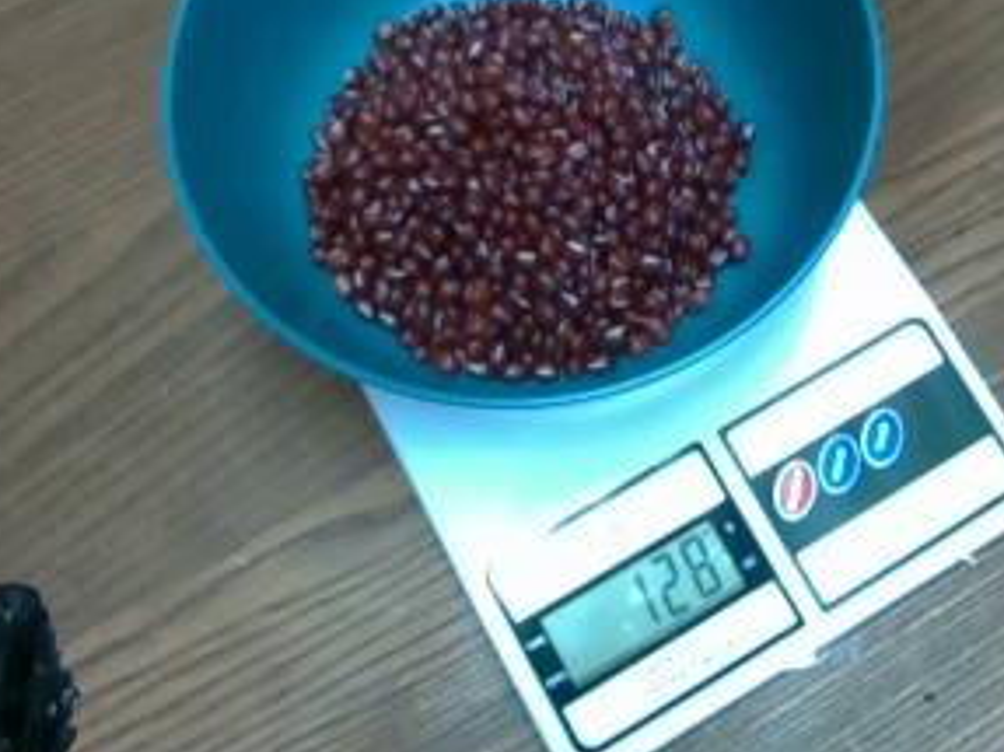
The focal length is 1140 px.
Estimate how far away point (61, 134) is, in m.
0.38
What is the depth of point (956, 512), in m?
0.31
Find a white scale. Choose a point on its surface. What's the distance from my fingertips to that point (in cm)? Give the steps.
Where the fingertips would meet: at (608, 652), depth ≈ 9.5 cm
White scale: at (690, 522), depth ≈ 30.7 cm
Ahead = object depth - fingertip depth = 30.7 - 9.5 = 21.2 cm
Right of the fingertips ≈ 2.0 cm
Down from the fingertips ≈ 4.0 cm
Total distance = sqrt(ahead^2 + right^2 + down^2) = sqrt(21.2^2 + 2.0^2 + 4.0^2) = 21.7 cm
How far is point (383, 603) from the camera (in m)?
0.32
